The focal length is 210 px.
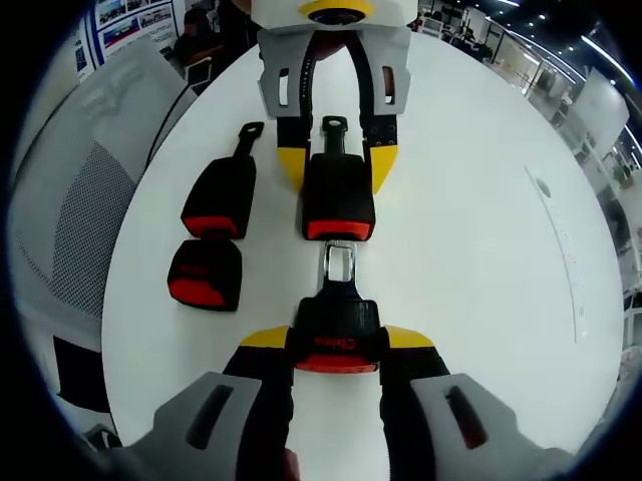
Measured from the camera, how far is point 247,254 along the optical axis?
0.508ft

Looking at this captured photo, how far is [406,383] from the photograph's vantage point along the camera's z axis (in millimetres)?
60

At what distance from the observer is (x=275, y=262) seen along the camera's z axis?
0.15m

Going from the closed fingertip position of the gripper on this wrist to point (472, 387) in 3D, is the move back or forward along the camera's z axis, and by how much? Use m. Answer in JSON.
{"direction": "back", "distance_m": 0.079}

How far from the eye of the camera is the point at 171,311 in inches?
5.09

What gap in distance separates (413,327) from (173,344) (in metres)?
0.18

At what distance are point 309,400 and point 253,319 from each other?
0.07 m

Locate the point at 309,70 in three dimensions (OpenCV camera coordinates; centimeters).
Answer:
(-1.1, -10.7, 10.4)

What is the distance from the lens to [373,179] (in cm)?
15.8

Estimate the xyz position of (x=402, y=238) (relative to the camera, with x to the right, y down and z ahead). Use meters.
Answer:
(0.062, 0.000, 0.167)

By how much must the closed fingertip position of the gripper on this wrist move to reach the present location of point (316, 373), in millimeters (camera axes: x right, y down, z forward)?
(-11, 26, -6)

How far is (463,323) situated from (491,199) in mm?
158

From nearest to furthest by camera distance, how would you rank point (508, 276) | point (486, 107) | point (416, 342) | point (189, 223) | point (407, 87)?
point (416, 342), point (407, 87), point (189, 223), point (508, 276), point (486, 107)

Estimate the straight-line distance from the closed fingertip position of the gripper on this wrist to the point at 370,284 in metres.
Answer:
0.05

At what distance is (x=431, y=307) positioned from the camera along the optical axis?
0.14m

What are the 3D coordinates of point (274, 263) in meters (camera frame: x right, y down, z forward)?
(-0.038, 0.017, 0.153)

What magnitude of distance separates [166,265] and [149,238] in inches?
1.62

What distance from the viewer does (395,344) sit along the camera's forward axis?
3.44 inches

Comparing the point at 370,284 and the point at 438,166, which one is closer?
the point at 370,284

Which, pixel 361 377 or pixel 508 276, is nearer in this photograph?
pixel 361 377

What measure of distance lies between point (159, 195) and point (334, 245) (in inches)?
7.80

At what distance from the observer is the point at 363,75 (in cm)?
10.9

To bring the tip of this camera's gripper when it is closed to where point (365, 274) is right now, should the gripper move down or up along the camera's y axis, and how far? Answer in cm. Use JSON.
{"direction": "up", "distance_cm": 3.6}

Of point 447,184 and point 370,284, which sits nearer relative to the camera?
point 370,284

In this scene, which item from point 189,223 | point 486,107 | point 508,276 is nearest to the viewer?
point 189,223

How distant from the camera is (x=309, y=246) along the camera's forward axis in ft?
0.53

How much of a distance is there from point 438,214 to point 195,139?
30.3 centimetres
